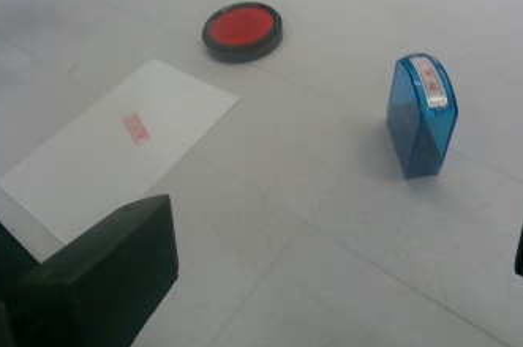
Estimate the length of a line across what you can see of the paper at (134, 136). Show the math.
Real size ≈ 14.9 cm
Endpoints: (35, 217), (202, 82)
Size in the image = √((202 - 35)² + (217 - 82)²) = 215 px
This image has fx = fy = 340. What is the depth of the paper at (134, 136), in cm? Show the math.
Depth = focal length · real size / size in the image = 340 · 14.9 / 215 = 23.6 cm
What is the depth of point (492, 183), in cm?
20.4
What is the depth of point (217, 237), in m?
0.202
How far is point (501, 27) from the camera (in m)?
0.279
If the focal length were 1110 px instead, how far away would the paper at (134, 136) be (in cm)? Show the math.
Depth = focal length · real size / size in the image = 1110 · 14.9 / 215 = 76.9 cm
